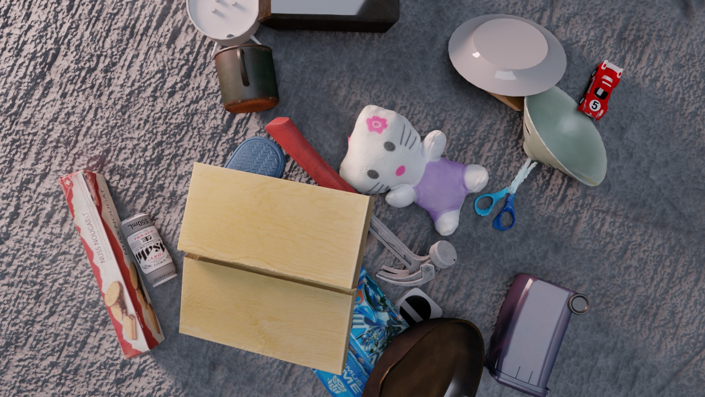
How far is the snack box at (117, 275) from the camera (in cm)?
73.7
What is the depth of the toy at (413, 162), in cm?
74.2
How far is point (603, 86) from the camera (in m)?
0.77
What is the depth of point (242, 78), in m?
0.69
